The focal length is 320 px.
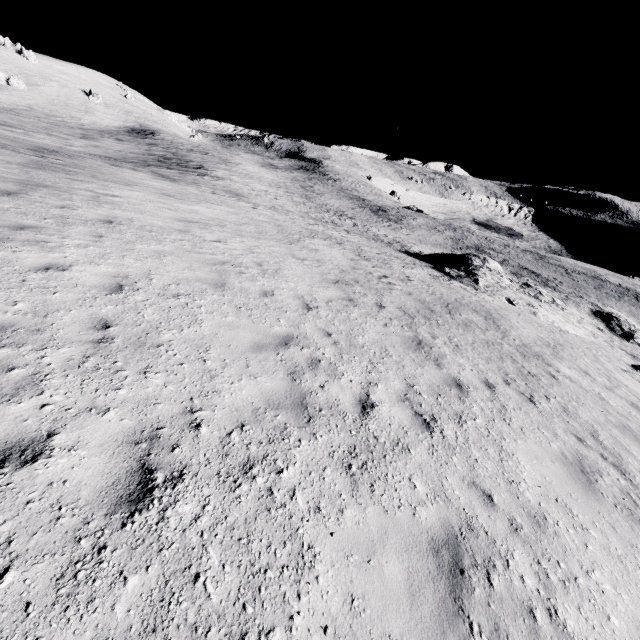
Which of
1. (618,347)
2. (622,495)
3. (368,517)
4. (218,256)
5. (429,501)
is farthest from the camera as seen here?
(618,347)

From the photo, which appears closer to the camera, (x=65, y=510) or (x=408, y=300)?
(x=65, y=510)

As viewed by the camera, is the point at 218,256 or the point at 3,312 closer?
the point at 3,312

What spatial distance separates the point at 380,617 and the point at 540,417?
632cm

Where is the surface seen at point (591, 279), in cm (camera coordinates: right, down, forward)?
(3905, -583, 4603)

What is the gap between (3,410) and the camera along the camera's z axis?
10.0ft

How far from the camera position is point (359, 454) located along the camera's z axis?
4.18 meters

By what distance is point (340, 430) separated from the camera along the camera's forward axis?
4473mm

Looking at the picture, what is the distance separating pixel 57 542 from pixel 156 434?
3.80 ft

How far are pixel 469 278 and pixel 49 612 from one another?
88.8 ft

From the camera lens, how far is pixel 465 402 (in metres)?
6.52

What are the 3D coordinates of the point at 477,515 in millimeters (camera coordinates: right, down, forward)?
(1943, 2412, 3947)

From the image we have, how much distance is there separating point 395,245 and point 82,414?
36611mm

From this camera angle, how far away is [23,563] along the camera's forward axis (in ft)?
7.12

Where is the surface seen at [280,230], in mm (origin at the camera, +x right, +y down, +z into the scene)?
(-2160, -4895, 17500)

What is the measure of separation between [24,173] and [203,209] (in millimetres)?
6321

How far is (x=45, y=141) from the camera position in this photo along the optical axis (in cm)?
3534

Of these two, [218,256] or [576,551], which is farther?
[218,256]

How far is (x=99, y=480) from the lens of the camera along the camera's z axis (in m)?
2.80

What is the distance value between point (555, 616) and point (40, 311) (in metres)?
7.08

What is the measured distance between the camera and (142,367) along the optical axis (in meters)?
4.21

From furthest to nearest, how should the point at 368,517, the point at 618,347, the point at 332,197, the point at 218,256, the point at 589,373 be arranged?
the point at 332,197 > the point at 618,347 > the point at 589,373 > the point at 218,256 > the point at 368,517

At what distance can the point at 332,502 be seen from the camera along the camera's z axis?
3.41 m
